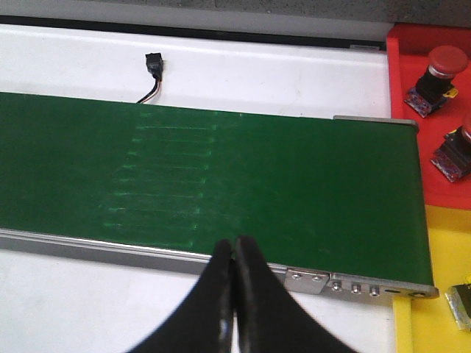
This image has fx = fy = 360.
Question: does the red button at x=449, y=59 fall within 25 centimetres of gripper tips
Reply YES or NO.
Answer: NO.

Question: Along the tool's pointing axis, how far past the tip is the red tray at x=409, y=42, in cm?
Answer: 38.7 centimetres.

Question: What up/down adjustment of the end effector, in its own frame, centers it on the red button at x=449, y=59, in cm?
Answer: 4.5 centimetres up.

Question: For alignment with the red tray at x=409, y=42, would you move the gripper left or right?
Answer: Right.

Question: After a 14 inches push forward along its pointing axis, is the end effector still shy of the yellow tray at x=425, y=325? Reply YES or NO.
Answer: NO.

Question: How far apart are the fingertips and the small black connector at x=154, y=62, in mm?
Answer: 414 millimetres.

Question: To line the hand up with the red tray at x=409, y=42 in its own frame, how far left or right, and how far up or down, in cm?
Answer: 21.4 centimetres to the right; 5.8 centimetres up.

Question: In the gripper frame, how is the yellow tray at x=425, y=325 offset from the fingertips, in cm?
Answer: 16.4 centimetres to the right; 17.0 centimetres down; 15.4 centimetres forward.

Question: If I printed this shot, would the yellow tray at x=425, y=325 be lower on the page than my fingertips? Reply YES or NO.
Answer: YES.

